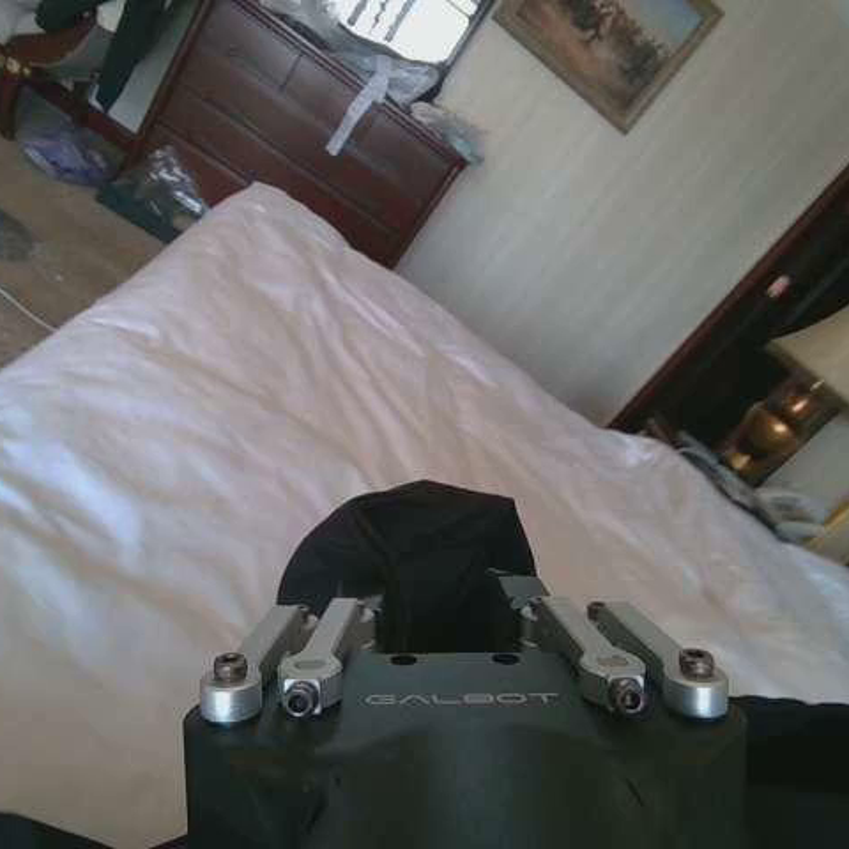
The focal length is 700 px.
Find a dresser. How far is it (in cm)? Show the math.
Position in the image: (299, 145)
Endpoints: (184, 64), (414, 237)
Size in the image = sqrt((414 - 184)**2 + (237 - 64)**2) = 288 px
Actual size ~ 111.5 cm
Depth = focal length * actual size / size in the image = 700 * 111.5 / 288 = 271.0 cm
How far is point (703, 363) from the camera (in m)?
3.664
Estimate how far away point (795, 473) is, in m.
2.616
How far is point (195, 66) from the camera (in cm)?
268.1
